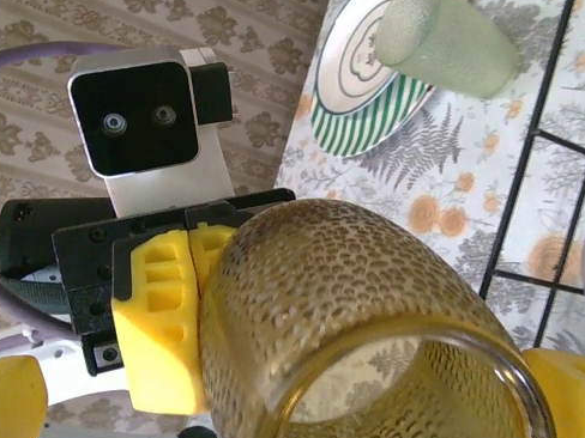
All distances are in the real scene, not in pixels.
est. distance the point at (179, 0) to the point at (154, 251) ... 0.708 m
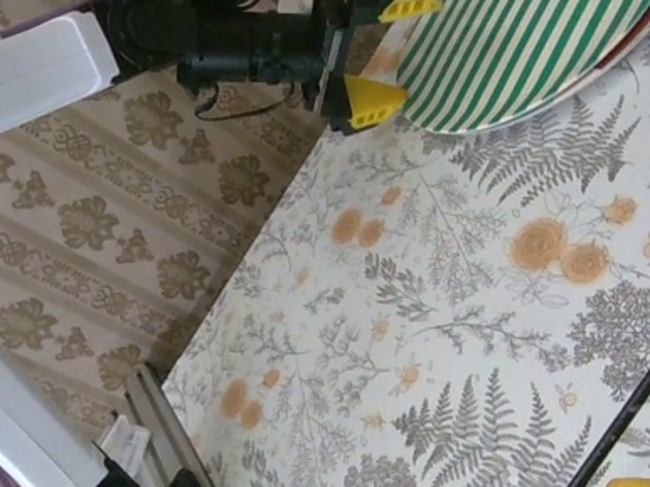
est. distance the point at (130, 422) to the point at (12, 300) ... 0.202 m
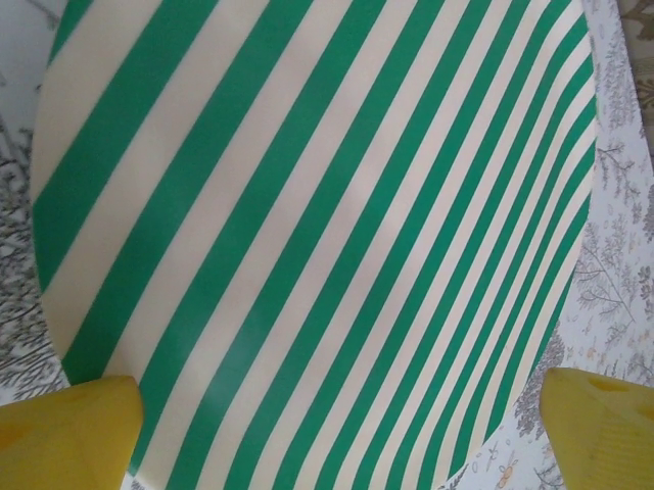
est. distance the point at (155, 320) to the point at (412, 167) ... 0.097 m
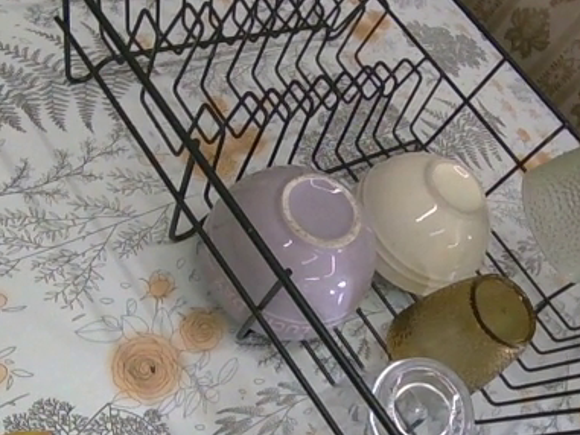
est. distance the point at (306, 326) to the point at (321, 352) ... 0.058 m
